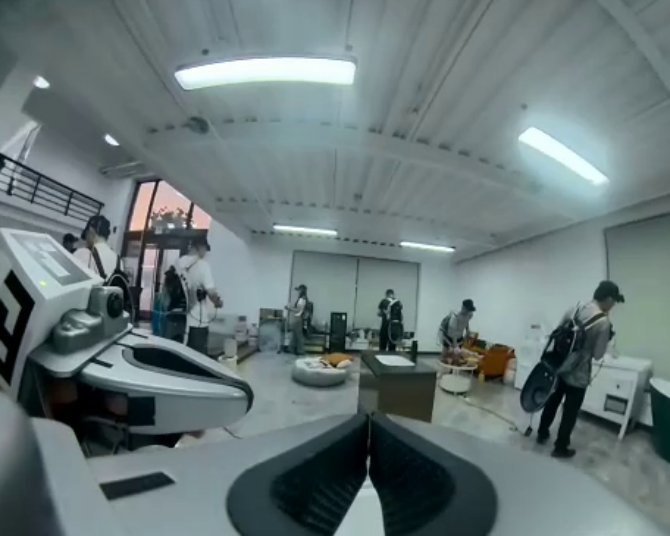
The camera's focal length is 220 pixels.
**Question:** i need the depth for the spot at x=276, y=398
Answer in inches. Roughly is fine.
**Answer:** 101in

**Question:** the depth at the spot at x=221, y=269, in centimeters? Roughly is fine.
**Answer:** 599cm

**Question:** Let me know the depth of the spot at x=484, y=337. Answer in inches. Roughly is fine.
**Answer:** 163in

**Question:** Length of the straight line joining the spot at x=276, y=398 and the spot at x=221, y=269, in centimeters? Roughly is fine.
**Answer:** 446cm

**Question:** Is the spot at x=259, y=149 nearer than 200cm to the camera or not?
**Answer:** No

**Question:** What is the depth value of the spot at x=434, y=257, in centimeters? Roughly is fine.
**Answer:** 596cm

